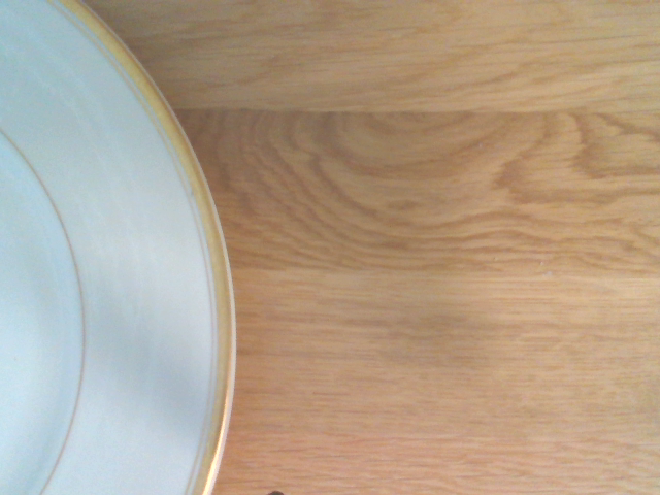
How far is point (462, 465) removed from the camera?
0.611 feet

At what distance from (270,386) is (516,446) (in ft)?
0.24

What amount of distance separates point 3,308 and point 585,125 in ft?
0.60

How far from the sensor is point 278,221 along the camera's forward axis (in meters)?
0.19

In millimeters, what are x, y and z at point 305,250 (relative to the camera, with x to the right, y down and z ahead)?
(-8, 3, 189)

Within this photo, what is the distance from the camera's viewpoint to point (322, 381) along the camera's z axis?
7.39 inches

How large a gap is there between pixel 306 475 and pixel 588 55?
0.15 meters

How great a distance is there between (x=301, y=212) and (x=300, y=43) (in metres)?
0.05

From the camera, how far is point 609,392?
186 mm

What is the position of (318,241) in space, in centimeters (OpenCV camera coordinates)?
(-0.4, 0.0, 18.9)

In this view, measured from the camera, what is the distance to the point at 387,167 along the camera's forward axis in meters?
0.19

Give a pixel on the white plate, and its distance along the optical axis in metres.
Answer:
(113,309), 0.180 metres

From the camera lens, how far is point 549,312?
18.7cm

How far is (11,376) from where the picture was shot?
18.8 centimetres

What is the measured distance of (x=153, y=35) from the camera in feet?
0.63
